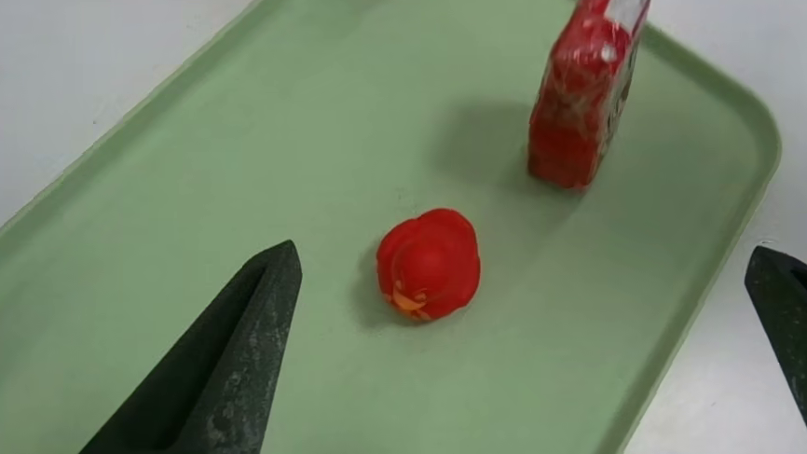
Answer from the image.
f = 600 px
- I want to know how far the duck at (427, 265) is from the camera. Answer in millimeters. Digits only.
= 241
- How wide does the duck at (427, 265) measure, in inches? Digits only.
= 1.8
